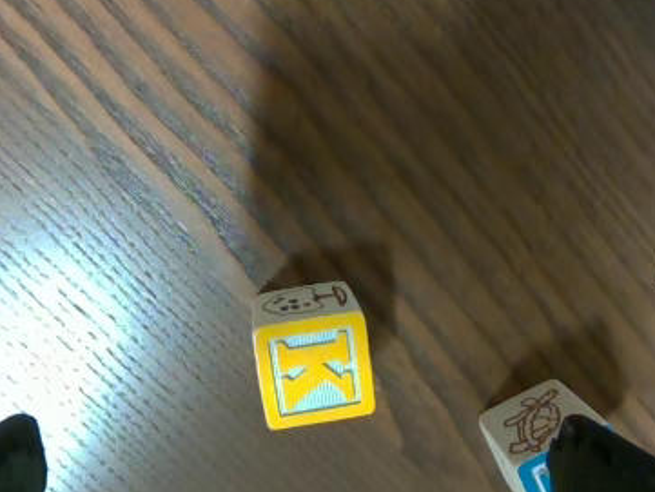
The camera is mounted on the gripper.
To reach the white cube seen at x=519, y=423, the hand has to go right.
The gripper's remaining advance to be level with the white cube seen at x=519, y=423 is 2.7 inches.
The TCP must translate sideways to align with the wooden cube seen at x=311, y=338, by 0.2 inches right.
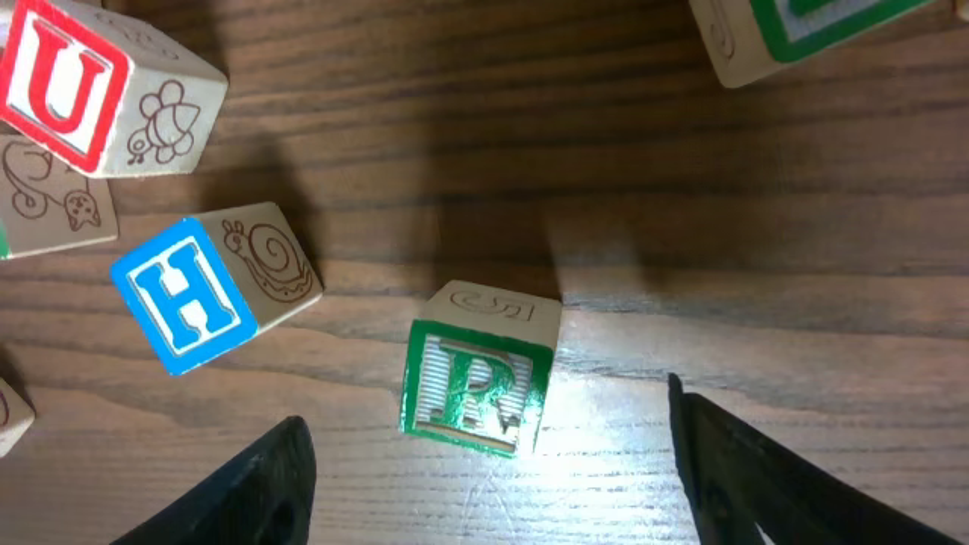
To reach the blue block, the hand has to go left.
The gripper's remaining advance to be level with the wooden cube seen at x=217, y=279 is 1.0 inches.
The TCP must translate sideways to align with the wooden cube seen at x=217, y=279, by 2.3 inches left.
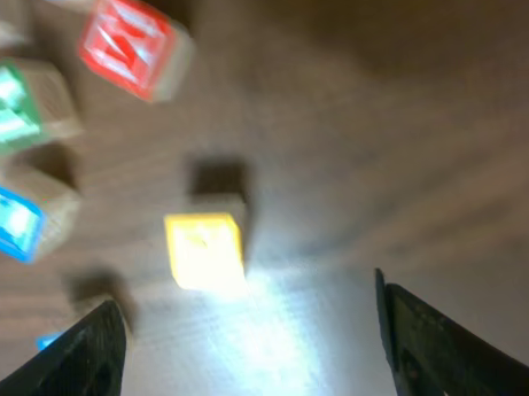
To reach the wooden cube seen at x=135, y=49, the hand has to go left.
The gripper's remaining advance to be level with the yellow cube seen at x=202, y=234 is 2.5 inches.
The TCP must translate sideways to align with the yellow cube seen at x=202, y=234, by 0.7 inches left.
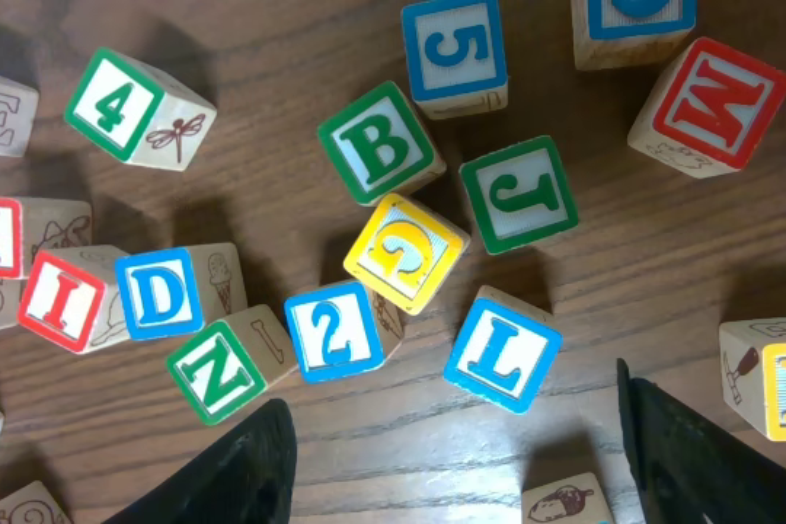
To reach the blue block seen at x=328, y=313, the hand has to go left.
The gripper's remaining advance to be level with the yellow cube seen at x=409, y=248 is 2.7 inches.
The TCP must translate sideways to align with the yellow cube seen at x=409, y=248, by 0.5 inches left.
